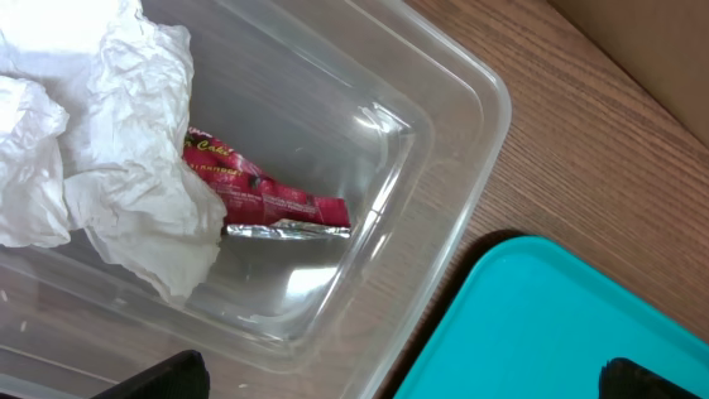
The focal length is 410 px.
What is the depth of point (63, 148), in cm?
19.3
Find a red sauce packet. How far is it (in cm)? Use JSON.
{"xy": [273, 212], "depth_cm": 21.9}
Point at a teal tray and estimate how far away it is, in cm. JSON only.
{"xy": [498, 392], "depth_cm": 31.3}
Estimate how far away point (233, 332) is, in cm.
25.5
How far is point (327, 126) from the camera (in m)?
0.26
